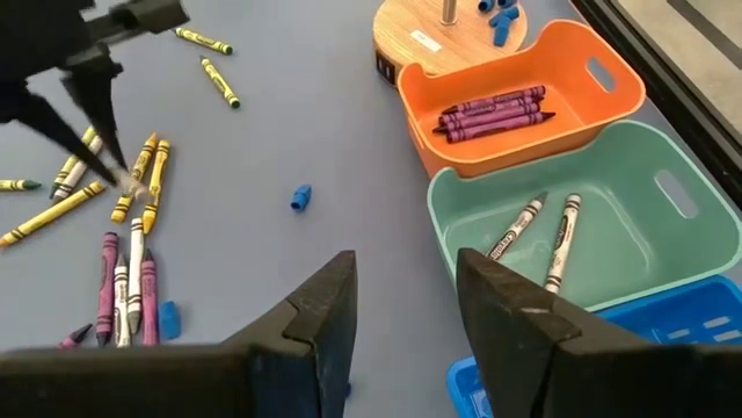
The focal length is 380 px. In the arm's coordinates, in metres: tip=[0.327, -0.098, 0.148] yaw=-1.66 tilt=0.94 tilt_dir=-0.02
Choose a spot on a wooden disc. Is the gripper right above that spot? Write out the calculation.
Wooden disc: at (413, 40)
Spot straight below the gripper: (408, 366)
Gap right in the picture ≈ 0.019 m
Gap up in the picture ≈ 0.263 m
Picture right, in the arm's axes = (cos(yaw), sin(yaw)) = (cos(-1.66), sin(-1.66)) = (-0.089, -0.996)
Picture up, in the arm's axes = (-sin(yaw), cos(yaw)) = (0.996, -0.089)
Move = gap right · picture right + gap up · picture up = 0.019 · (-0.089, -0.996) + 0.263 · (0.996, -0.089) = (0.260, -0.042) m
Goal = tip + move = (0.327, -0.098) + (0.260, -0.042) = (0.587, -0.140) m
Distance to move = √(0.260² + (-0.042)²) = 0.263 m
Lined up (within 0.02 m)? 0.263 ≥ 0.02, so no
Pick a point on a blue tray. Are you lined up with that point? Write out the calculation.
Blue tray: at (689, 314)
Spot straight below the gripper: (408, 366)
Gap right in the picture ≈ 0.154 m
Gap up in the picture ≈ 0.019 m
Picture right, in the arm's axes = (cos(yaw), sin(yaw)) = (cos(-1.66), sin(-1.66)) = (-0.089, -0.996)
Picture up, in the arm's axes = (-sin(yaw), cos(yaw)) = (0.996, -0.089)
Move = gap right · picture right + gap up · picture up = 0.154 · (-0.089, -0.996) + 0.019 · (0.996, -0.089) = (0.005, -0.155) m
Goal = tip + move = (0.327, -0.098) + (0.005, -0.155) = (0.332, -0.253) m
Distance to move = √(0.005² + (-0.155)²) = 0.155 m
Lined up (within 0.02 m)? 0.155 ≥ 0.02, so no
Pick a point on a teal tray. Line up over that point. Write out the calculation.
Teal tray: at (657, 231)
Spot straight below the gripper: (408, 366)
Gap right in the picture ≈ 0.166 m
Gap up in the picture ≈ 0.075 m
Picture right, in the arm's axes = (cos(yaw), sin(yaw)) = (cos(-1.66), sin(-1.66)) = (-0.089, -0.996)
Picture up, in the arm's axes = (-sin(yaw), cos(yaw)) = (0.996, -0.089)
Move = gap right · picture right + gap up · picture up = 0.166 · (-0.089, -0.996) + 0.075 · (0.996, -0.089) = (0.060, -0.172) m
Goal = tip + move = (0.327, -0.098) + (0.060, -0.172) = (0.387, -0.270) m
Distance to move = √(0.060² + (-0.172)²) = 0.182 m
Lined up before the move (within 0.02 m)? 0.182 ≥ 0.02, so no
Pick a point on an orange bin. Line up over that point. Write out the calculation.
Orange bin: at (570, 63)
Spot straight below the gripper: (408, 366)
Gap right in the picture ≈ 0.141 m
Gap up in the picture ≈ 0.216 m
Picture right, in the arm's axes = (cos(yaw), sin(yaw)) = (cos(-1.66), sin(-1.66)) = (-0.089, -0.996)
Picture up, in the arm's axes = (-sin(yaw), cos(yaw)) = (0.996, -0.089)
Move = gap right · picture right + gap up · picture up = 0.141 · (-0.089, -0.996) + 0.216 · (0.996, -0.089) = (0.203, -0.160) m
Goal = tip + move = (0.327, -0.098) + (0.203, -0.160) = (0.530, -0.258) m
Distance to move = √(0.203² + (-0.160)²) = 0.258 m
Lined up before the move (within 0.02 m)? 0.258 ≥ 0.02, so no
